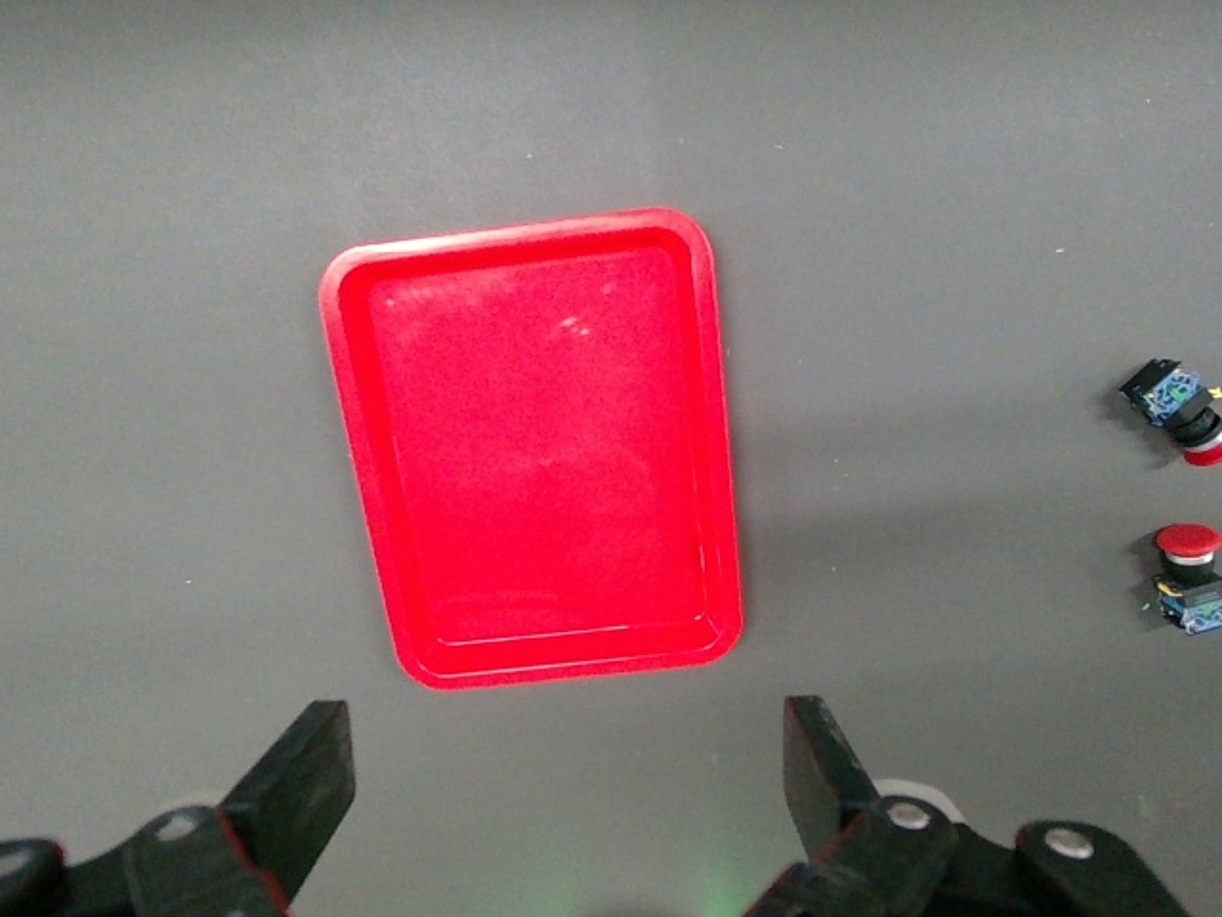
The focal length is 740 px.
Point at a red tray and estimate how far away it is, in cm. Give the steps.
Pixel: (527, 371)
Endpoints: (510, 227), (563, 677)
Size in the image = sqrt((563 - 510)^2 + (677 - 227)^2) = 453 px
Real size: about 33.2 cm
Depth = focal length * real size / size in the image = 740 * 33.2 / 453 = 54.2 cm
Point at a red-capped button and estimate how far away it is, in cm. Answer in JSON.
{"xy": [1186, 539], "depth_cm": 54.7}
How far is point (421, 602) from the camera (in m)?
0.576
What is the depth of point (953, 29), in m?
0.475
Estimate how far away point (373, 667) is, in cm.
60.0
